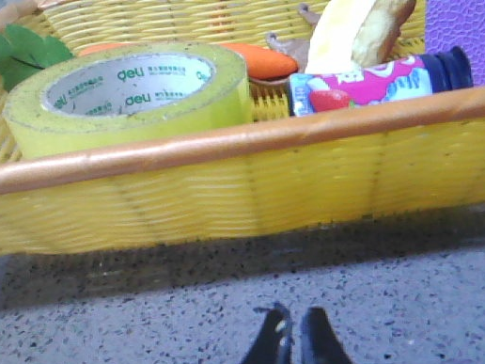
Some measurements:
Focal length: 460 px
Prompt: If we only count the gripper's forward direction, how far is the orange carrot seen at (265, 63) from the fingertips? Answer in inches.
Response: ~9.0 inches

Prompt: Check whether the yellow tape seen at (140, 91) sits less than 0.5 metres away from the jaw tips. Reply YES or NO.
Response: YES

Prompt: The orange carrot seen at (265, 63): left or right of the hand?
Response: Left

